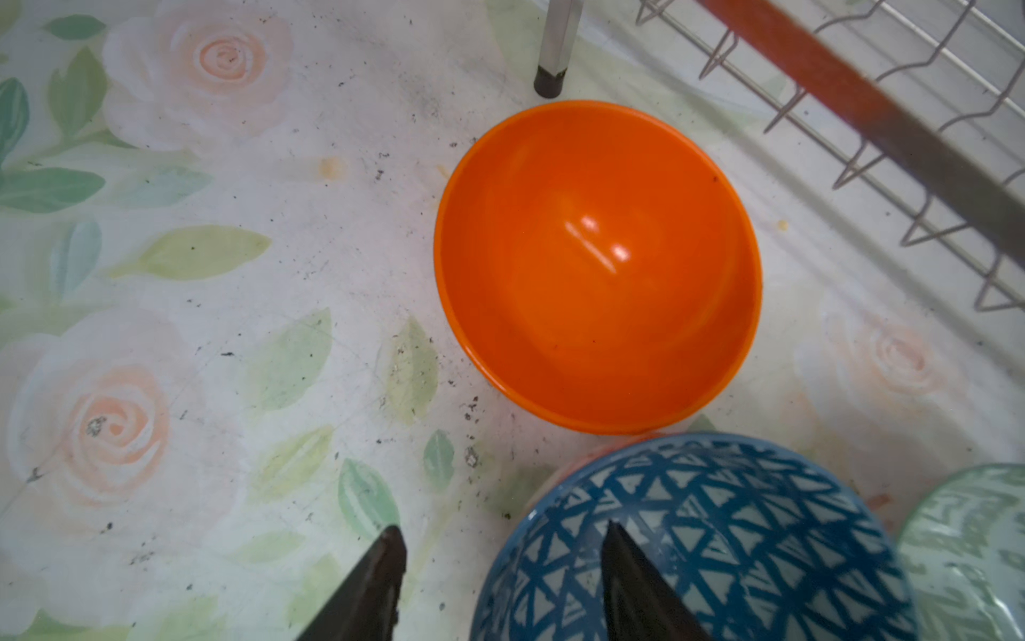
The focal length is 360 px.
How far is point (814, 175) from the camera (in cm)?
20.8
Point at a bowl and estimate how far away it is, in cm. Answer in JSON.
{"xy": [599, 268], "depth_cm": 16.5}
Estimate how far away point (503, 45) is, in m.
0.207
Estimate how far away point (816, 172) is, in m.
0.209
